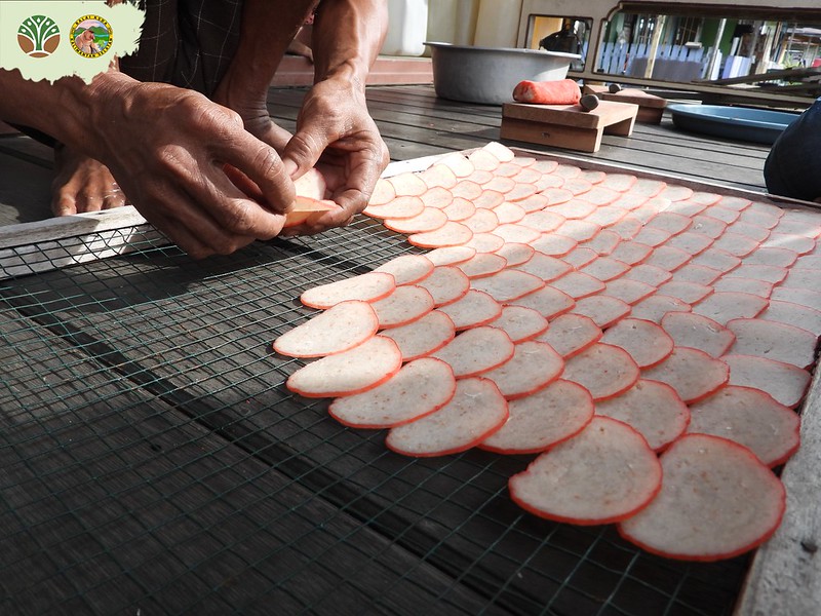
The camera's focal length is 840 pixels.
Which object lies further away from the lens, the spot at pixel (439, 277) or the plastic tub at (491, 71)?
The plastic tub at (491, 71)
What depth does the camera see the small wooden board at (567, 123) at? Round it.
Approx. 63 inches
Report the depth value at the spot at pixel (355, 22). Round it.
Approx. 43 inches
